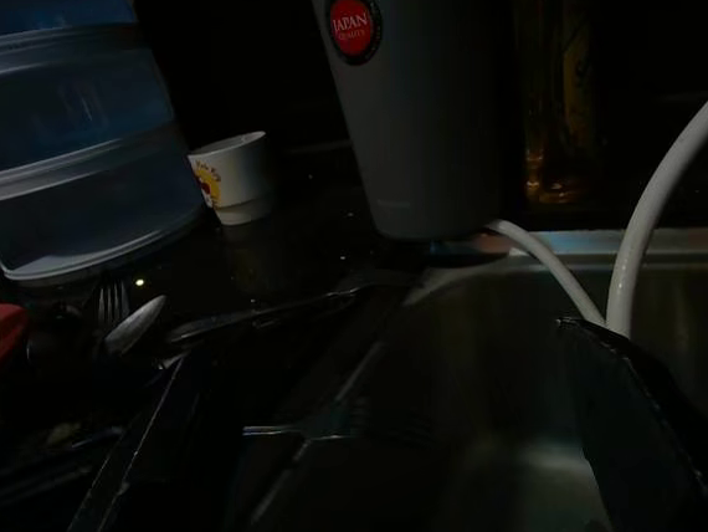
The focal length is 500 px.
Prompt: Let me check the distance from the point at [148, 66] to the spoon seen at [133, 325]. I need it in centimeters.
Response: Roughly 32.6 centimeters in a straight line.

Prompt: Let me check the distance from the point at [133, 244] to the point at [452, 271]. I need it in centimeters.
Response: Roughly 32.8 centimeters in a straight line.

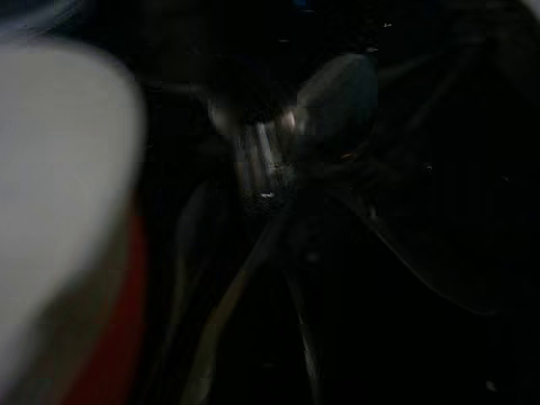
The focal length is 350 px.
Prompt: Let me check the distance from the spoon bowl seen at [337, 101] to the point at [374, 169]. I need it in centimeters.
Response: Roughly 2.5 centimeters in a straight line.

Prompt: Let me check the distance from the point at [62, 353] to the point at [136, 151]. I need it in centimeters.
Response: Roughly 5.5 centimeters in a straight line.

